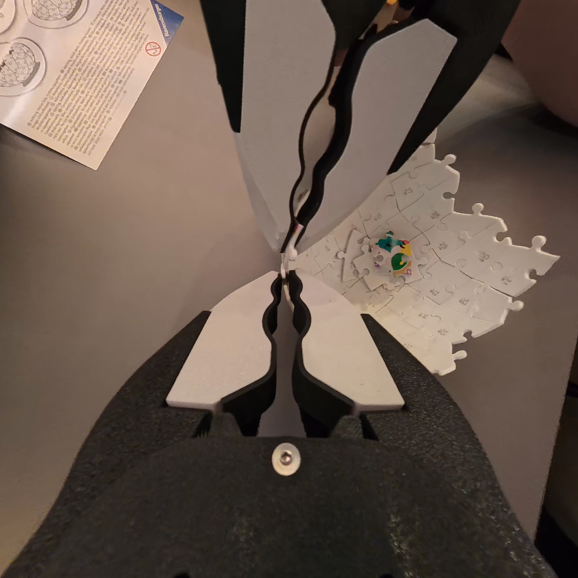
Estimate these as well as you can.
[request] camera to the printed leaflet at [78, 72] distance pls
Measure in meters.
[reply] The camera is 0.19 meters from the printed leaflet at [78, 72].
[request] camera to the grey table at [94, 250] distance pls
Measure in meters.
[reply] The camera is 0.18 meters from the grey table at [94, 250].
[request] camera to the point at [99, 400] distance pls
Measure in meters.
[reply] The camera is 0.18 meters from the point at [99, 400].
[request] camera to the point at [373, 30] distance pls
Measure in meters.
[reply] The camera is 0.09 meters from the point at [373, 30].
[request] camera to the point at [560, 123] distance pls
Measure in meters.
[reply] The camera is 0.22 meters from the point at [560, 123].
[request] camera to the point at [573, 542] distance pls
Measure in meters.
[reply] The camera is 0.29 meters from the point at [573, 542].
